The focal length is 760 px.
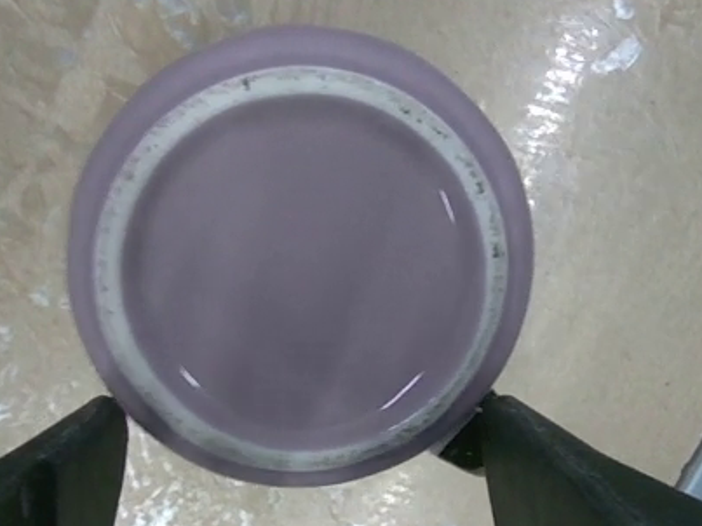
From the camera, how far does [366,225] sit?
0.128 meters

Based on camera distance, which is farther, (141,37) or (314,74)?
(141,37)

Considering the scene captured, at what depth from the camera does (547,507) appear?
0.109 metres

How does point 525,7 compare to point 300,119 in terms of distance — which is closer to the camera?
point 300,119

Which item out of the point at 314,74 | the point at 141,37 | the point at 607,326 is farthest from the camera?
the point at 607,326

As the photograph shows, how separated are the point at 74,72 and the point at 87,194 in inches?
3.55

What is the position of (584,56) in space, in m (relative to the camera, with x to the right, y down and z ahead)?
(0.062, -0.055, 0.212)

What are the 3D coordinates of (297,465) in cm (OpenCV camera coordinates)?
(-1.0, 3.7, 13.5)

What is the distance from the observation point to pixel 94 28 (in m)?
0.199

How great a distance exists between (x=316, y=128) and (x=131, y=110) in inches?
1.18

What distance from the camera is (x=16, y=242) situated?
0.680 ft

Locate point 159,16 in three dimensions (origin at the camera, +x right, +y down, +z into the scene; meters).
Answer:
(-0.050, -0.064, 0.200)

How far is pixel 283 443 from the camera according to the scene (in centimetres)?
13.4

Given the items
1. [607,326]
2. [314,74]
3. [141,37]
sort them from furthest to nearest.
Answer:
[607,326], [141,37], [314,74]

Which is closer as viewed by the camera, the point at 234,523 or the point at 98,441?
the point at 98,441

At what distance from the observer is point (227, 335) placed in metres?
0.130

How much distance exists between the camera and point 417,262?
0.130 meters

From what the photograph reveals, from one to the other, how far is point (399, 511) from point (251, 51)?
159mm

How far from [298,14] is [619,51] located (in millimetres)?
86

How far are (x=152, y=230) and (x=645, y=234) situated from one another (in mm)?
152

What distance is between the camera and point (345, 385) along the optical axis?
133 mm

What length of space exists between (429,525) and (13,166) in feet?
0.533

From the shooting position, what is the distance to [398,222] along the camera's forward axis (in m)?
0.128
